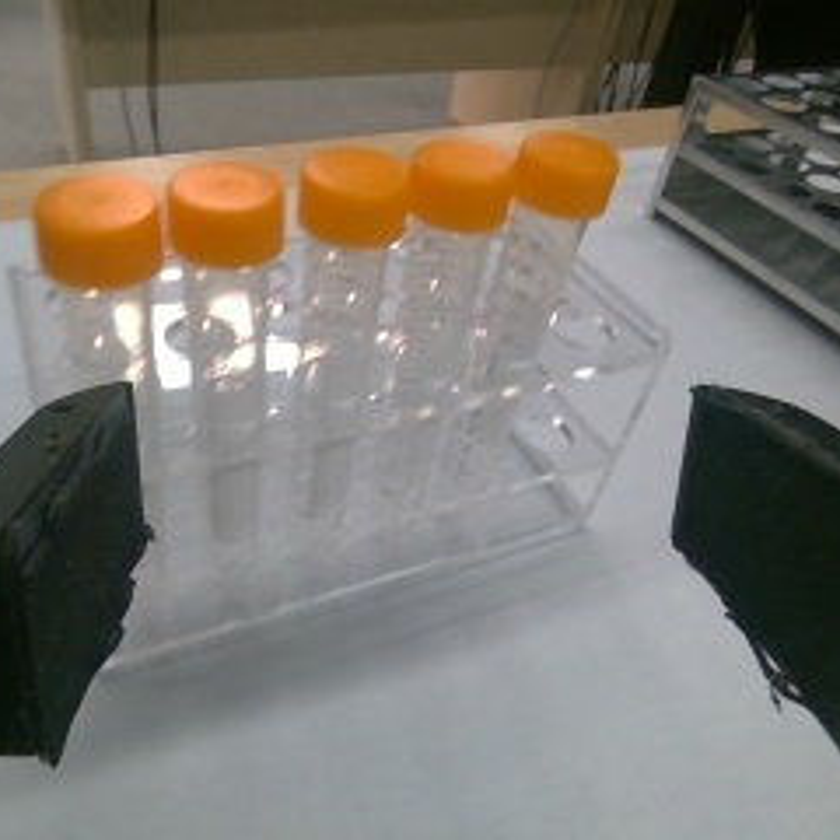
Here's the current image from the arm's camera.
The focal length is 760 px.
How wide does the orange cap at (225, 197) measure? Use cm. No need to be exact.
About 2cm.
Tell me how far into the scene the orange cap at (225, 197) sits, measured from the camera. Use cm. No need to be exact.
About 13cm.
